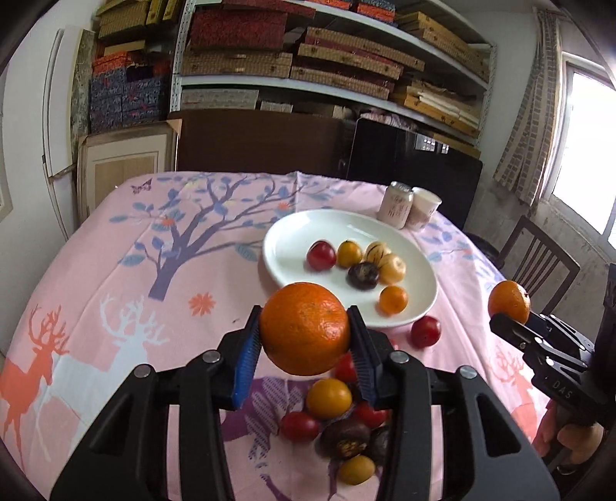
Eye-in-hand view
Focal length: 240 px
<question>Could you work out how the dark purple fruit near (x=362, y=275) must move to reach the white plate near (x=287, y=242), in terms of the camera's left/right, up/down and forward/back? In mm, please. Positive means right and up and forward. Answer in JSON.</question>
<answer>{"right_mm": -101, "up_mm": 46, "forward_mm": 48}</answer>
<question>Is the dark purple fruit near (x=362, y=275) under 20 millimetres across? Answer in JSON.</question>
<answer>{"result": false}</answer>
